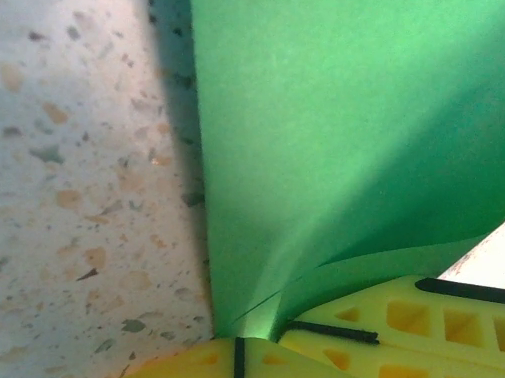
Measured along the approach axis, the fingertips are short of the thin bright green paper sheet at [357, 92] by 1.0 centimetres.
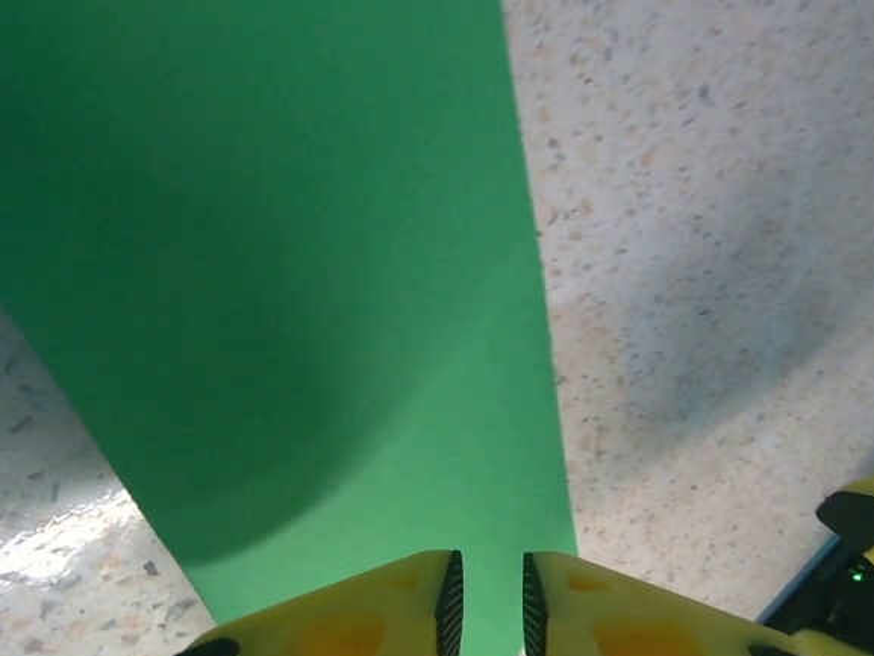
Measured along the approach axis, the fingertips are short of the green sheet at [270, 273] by 3.1 centimetres.
